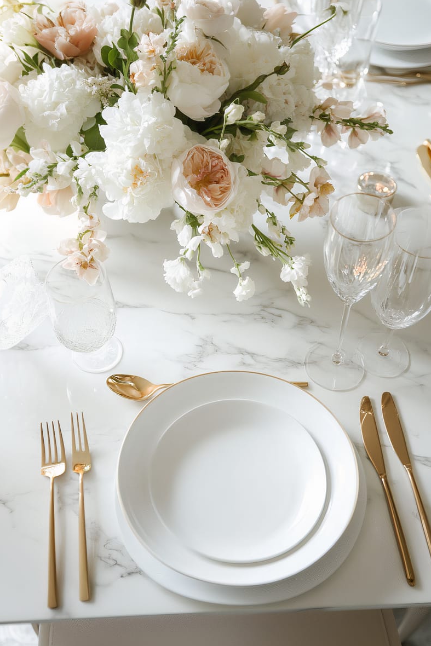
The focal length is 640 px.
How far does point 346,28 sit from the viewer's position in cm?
112

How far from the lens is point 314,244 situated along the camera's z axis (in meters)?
1.02

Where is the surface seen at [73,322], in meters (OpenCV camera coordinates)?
(-0.18, 0.00, 0.84)

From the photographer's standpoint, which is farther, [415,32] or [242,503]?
[415,32]

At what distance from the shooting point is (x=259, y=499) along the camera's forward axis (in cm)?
75

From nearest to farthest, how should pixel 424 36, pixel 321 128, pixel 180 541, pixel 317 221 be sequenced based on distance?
1. pixel 180 541
2. pixel 321 128
3. pixel 317 221
4. pixel 424 36

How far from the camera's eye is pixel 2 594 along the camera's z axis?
0.69 meters

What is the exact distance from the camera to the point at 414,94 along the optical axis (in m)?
1.22

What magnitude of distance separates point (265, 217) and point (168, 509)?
1.65ft

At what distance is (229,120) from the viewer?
2.33ft

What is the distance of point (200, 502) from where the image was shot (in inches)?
29.4

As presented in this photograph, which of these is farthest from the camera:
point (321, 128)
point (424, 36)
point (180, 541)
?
point (424, 36)

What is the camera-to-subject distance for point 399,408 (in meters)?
0.84

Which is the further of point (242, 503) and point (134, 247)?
point (134, 247)

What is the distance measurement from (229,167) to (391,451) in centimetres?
40

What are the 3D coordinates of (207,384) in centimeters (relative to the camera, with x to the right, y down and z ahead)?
(-1, 8, 83)

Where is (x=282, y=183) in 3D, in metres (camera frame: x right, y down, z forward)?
(0.09, -0.18, 0.83)

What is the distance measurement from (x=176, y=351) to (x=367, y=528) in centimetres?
34

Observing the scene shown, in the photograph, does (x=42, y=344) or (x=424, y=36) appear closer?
(x=42, y=344)

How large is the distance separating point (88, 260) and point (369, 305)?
43 cm

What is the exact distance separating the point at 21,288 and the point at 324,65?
2.27ft

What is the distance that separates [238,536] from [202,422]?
0.15 m

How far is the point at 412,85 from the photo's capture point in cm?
124
